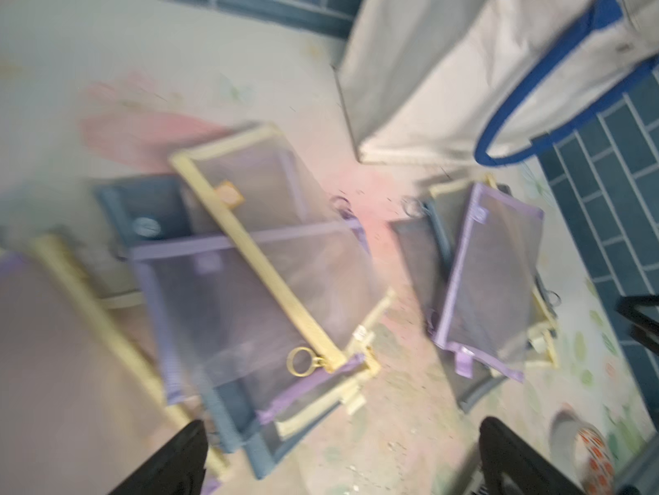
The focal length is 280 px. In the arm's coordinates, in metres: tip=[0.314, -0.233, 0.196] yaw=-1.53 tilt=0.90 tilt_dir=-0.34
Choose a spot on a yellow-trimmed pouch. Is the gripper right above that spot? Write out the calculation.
Yellow-trimmed pouch: at (272, 239)
Where the gripper would land: (264, 393)
Error right in the image ~ -0.003 m
Error up in the image ~ 0.134 m
Image right, in the arm's axes = (cos(yaw), sin(yaw)) = (cos(-1.53), sin(-1.53)) = (0.041, -0.999)
Image up, in the arm's axes = (-sin(yaw), cos(yaw)) = (0.999, 0.041)
Move = error right * image right + error up * image up = -0.003 * (0.041, -0.999) + 0.134 * (0.999, 0.041) = (0.134, 0.008) m
New position = tip + move = (0.314, -0.233) + (0.134, 0.008) = (0.448, -0.225) m
Distance to move = sqrt(0.134**2 + 0.008**2) = 0.134 m
Lined up (within 0.02 m)? 0.134 >= 0.02, so no
